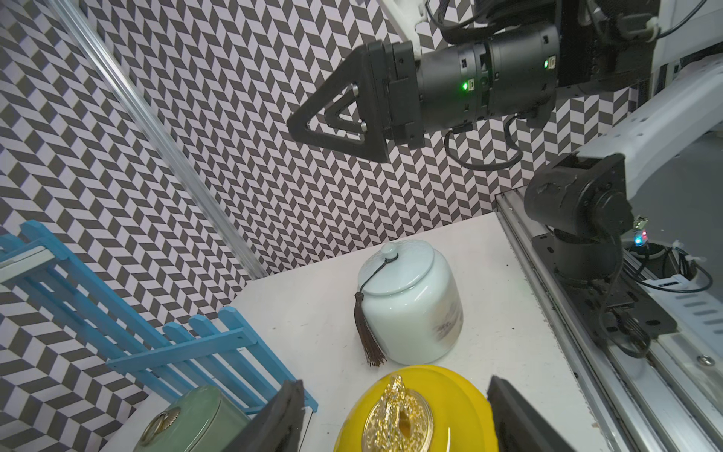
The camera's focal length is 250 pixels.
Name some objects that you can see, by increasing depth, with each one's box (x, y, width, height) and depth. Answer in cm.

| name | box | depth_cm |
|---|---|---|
| green jar | [134, 385, 116, 67] | 24.0 |
| white ceramic jar | [358, 240, 105, 125] | 26.8 |
| blue wooden fence | [0, 220, 296, 194] | 33.6 |

